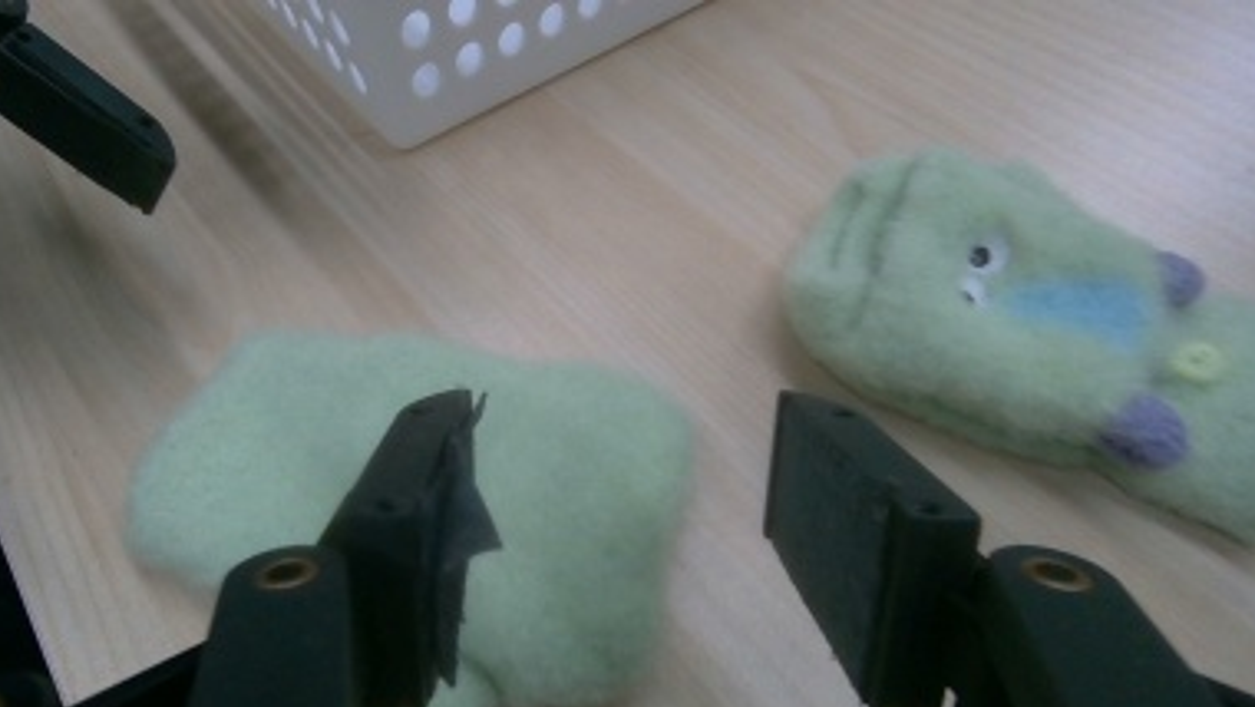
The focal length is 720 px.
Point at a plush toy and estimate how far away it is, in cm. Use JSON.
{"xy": [989, 308], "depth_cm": 15.9}
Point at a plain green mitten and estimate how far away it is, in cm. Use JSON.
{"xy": [252, 460], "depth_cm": 14.6}
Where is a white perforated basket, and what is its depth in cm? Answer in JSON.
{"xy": [424, 61], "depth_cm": 19.9}
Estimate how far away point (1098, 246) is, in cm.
15.9
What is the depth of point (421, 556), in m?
0.072
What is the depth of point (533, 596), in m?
0.127
